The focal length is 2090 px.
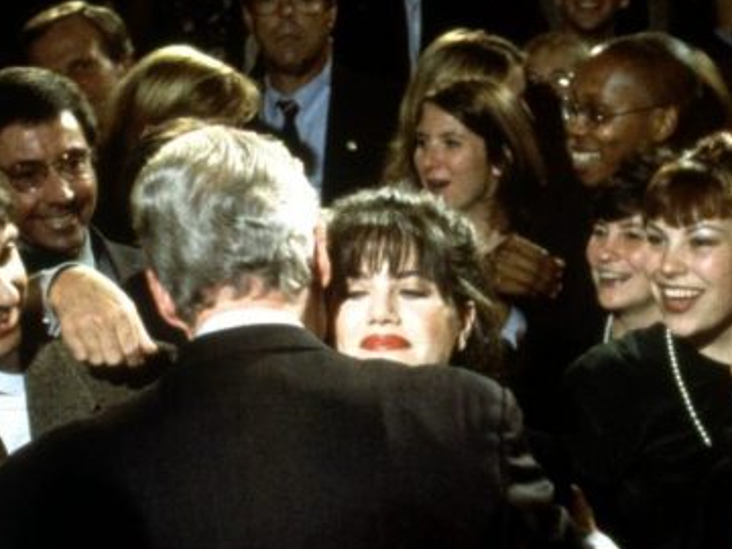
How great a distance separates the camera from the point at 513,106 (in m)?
4.90

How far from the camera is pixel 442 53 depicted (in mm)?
5423

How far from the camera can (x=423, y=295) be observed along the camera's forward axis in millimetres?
3500

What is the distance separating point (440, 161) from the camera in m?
4.86

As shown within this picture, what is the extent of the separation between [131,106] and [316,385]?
7.27ft

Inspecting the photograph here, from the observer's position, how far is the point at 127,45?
5569 mm

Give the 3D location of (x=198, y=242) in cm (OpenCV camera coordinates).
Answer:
(-21, -4, 260)

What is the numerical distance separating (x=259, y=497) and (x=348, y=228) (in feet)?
3.65

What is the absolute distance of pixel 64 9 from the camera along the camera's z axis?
18.1ft

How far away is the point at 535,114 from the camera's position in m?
5.66

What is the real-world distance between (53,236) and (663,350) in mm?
1221

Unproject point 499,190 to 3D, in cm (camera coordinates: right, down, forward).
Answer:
(31, -20, 486)

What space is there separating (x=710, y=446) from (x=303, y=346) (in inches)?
52.3

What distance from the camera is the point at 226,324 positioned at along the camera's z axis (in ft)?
8.50

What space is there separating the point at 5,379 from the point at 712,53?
15.0ft

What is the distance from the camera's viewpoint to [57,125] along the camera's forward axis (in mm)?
4223

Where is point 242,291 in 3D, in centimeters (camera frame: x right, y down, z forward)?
(-15, 2, 259)
